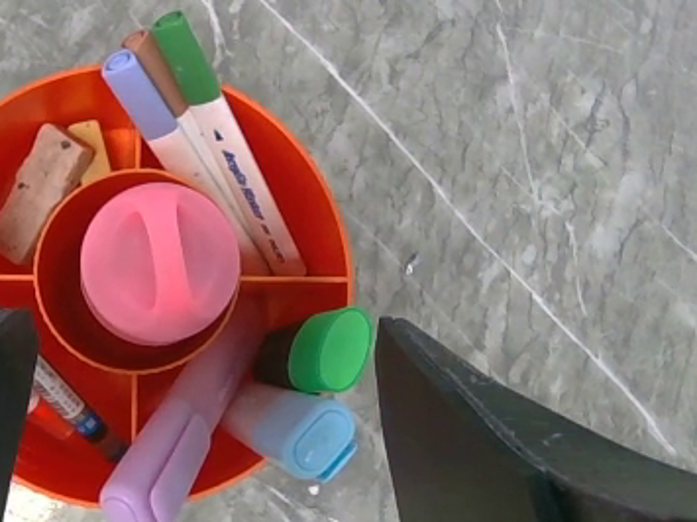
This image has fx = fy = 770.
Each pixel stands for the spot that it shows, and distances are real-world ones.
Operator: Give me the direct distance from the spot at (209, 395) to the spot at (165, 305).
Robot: 8.1 cm.
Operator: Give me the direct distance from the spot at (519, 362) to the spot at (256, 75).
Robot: 18.5 cm.
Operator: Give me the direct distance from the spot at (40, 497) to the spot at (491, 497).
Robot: 28.1 cm.
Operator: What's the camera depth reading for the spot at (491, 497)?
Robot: 8.9 cm.
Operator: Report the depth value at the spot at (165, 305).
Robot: 18.8 cm.
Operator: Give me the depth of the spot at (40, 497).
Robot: 31.6 cm.
